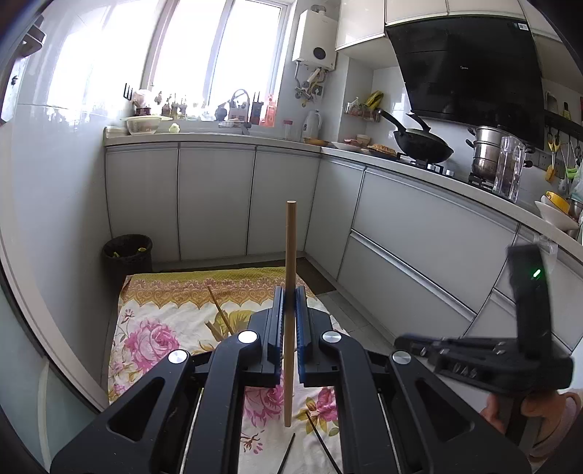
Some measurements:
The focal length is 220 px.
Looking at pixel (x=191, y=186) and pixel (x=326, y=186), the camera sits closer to pixel (x=191, y=186).
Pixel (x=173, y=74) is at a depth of 119 cm.
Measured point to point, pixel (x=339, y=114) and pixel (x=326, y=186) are 69 cm apart.
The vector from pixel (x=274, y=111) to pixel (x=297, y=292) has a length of 177 cm.
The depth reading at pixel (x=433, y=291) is 70 cm.
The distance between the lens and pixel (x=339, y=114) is 149 cm.
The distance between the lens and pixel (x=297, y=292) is 12 cm.
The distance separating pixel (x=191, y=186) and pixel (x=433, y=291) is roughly 118 cm.
